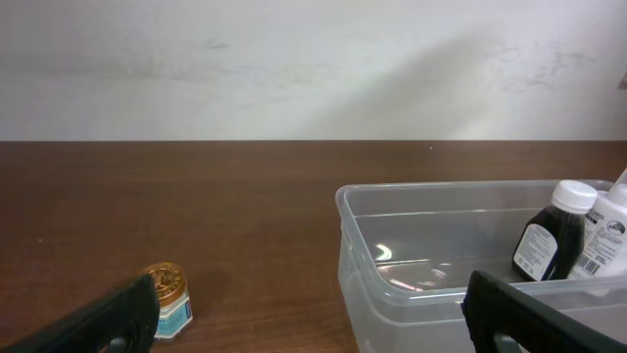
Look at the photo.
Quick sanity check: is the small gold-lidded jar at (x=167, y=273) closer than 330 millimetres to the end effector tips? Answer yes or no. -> yes
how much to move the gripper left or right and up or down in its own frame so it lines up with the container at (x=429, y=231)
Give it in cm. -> The in-plane displacement from the gripper axis to the container at (x=429, y=231) amounts to 12.1 centimetres right and 12.6 centimetres down.
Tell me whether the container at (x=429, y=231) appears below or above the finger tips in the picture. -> The container at (x=429, y=231) appears above the finger tips in the picture.
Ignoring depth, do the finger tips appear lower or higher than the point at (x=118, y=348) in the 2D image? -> In the 2D image, the finger tips appear higher than the point at (x=118, y=348).
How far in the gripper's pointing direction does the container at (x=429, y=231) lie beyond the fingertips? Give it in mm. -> About 203 millimetres.
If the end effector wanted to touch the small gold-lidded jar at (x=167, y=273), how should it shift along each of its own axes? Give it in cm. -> Shift 11.6 centimetres left, 10.5 centimetres down and 11.9 centimetres forward.
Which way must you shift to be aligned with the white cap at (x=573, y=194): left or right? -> I'd say right.
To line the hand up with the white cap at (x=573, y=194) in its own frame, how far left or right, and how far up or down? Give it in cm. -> To line the gripper up with the white cap at (x=573, y=194) in its own frame, it should move 23.6 centimetres right and 6.8 centimetres down.
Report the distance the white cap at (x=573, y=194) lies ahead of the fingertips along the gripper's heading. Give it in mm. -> Around 180 millimetres to go.
